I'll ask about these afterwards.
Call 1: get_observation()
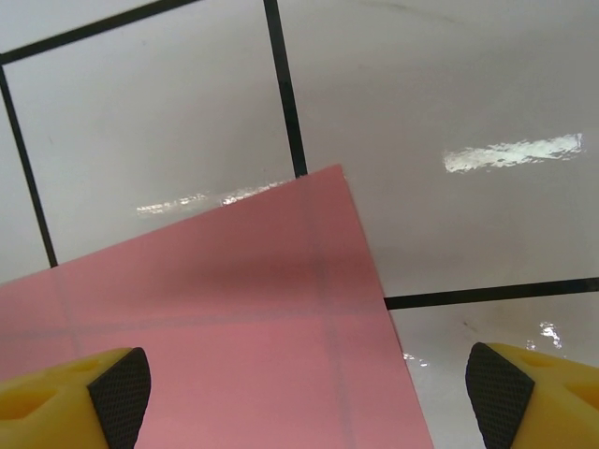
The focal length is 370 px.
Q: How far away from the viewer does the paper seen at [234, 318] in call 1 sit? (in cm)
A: Its depth is about 12.4 centimetres.
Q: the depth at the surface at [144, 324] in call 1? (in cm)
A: The camera is 13.3 centimetres from the surface at [144, 324] in call 1.
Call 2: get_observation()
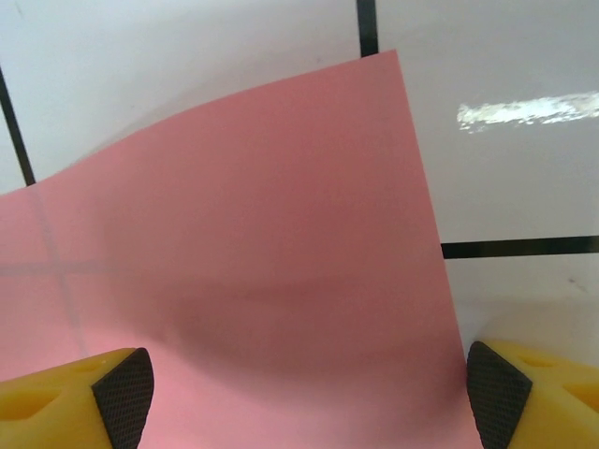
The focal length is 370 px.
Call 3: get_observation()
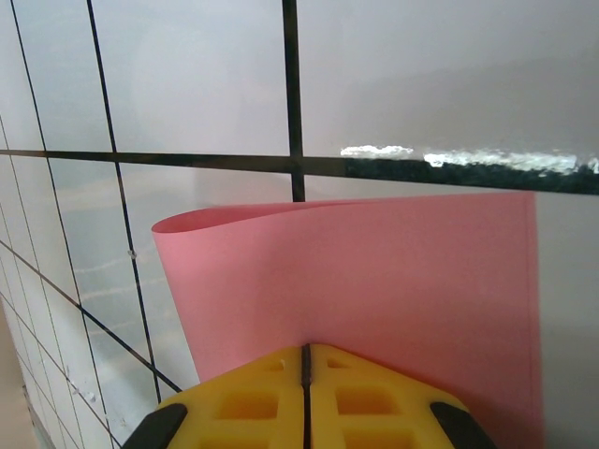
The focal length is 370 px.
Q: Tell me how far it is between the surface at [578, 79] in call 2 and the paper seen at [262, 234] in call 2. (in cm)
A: Close to 7.5 centimetres.
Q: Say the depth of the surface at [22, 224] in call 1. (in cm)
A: 13.7 centimetres.
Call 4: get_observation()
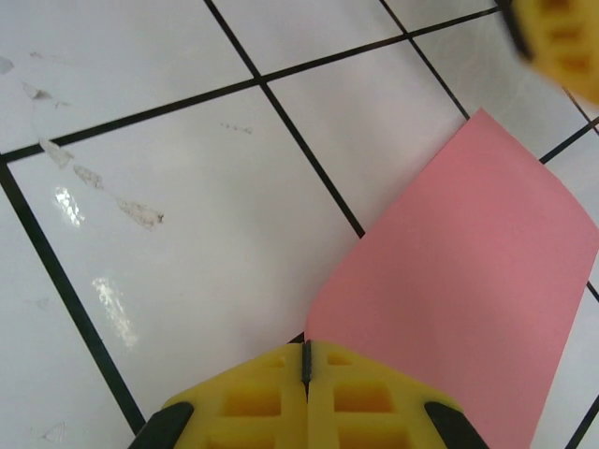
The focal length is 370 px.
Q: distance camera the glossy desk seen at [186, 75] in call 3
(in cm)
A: Roughly 10.3 centimetres from the viewpoint.
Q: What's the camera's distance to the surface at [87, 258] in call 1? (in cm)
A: Its depth is about 13.4 centimetres.
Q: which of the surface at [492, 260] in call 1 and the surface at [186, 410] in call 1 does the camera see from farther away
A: It's the surface at [186, 410] in call 1.
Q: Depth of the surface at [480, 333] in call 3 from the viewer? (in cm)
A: Around 6.4 centimetres.
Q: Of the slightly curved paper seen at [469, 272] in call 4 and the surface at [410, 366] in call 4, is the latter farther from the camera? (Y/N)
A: N.
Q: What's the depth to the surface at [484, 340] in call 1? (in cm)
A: Looks like 10.7 centimetres.
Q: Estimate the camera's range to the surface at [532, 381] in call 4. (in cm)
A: The camera is 15.4 centimetres from the surface at [532, 381] in call 4.
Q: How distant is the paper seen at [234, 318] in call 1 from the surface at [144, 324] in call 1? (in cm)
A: 3.5 centimetres or so.
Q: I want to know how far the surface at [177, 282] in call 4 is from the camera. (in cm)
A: 12.1 centimetres from the camera.
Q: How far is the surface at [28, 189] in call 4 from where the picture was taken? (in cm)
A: Around 11.5 centimetres.
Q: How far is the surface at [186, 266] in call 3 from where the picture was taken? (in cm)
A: Close to 11.0 centimetres.
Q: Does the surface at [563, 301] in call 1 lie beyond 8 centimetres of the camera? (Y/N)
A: Y.
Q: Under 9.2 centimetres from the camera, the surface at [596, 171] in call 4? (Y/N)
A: N.
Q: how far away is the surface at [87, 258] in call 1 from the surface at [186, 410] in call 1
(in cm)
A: 6.7 centimetres or so.
